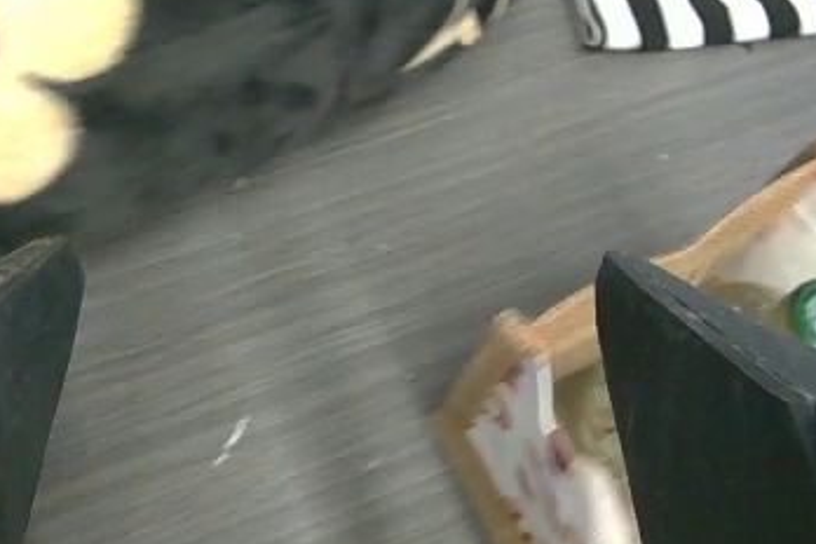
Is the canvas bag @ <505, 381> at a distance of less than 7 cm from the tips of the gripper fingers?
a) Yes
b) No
b
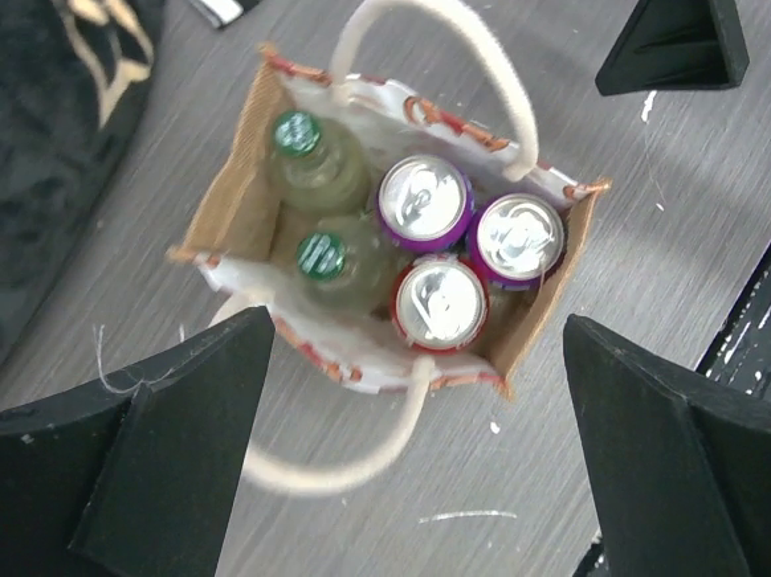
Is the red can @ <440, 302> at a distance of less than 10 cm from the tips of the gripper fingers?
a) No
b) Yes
a
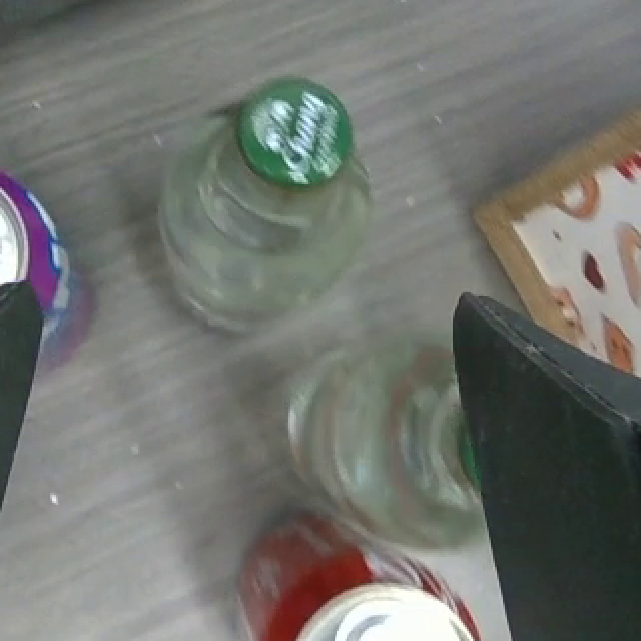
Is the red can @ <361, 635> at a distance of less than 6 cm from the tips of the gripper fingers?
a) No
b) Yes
a
